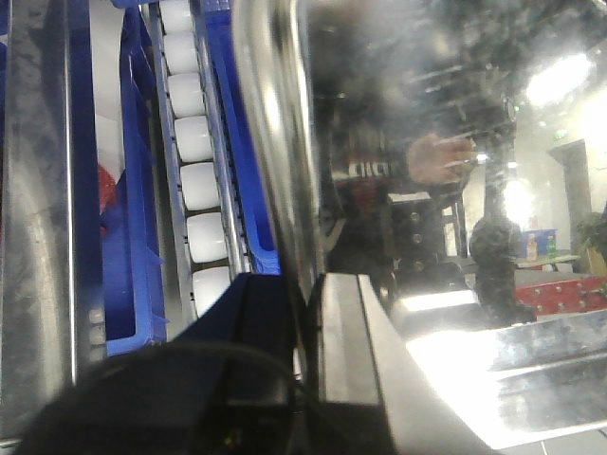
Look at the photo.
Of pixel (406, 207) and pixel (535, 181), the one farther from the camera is pixel (535, 181).
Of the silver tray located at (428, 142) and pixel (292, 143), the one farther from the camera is the silver tray located at (428, 142).
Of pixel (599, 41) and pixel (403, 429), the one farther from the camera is pixel (599, 41).
